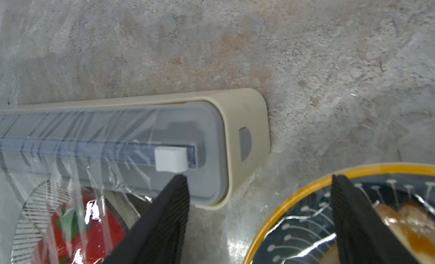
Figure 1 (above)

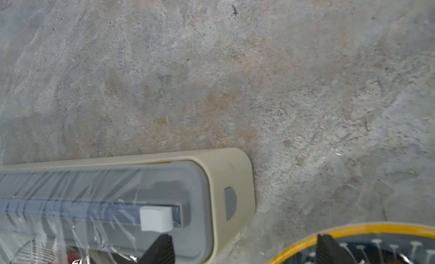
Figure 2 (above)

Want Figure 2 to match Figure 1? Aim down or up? down
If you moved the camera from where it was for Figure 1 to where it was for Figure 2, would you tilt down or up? up
